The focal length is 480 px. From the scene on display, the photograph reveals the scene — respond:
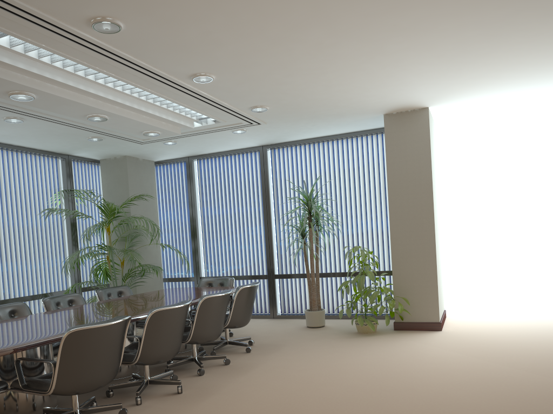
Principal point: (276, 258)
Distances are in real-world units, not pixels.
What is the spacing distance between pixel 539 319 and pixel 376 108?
3815 mm

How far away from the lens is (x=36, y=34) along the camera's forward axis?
11.7 feet

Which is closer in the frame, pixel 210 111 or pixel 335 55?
pixel 335 55

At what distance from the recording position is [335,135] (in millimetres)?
7776

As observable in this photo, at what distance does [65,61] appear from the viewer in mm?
4245

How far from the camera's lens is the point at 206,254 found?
29.6 feet

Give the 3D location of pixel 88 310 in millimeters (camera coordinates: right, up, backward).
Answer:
(-2064, -578, -5222)

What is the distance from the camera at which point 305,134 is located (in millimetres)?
7607

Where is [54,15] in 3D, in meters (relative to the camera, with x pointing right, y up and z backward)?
(-1.54, 1.68, -3.30)

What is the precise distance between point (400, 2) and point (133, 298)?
4.49 meters

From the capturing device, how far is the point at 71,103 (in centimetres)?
467

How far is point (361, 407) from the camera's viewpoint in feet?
12.5

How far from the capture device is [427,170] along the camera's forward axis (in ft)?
21.2

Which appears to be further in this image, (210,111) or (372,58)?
(210,111)

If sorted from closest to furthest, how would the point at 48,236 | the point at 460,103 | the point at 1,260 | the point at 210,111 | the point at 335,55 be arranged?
the point at 335,55 < the point at 210,111 < the point at 460,103 < the point at 1,260 < the point at 48,236

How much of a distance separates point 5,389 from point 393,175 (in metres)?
5.22

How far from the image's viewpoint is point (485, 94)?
5946mm

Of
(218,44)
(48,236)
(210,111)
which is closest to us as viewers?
(218,44)

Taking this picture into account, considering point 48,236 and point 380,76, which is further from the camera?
point 48,236

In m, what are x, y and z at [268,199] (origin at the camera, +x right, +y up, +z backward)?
(-0.14, 1.01, -8.30)

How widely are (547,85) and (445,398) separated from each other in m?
4.19

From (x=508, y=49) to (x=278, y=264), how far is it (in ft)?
16.3

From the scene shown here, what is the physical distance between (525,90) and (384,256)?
3.07 meters
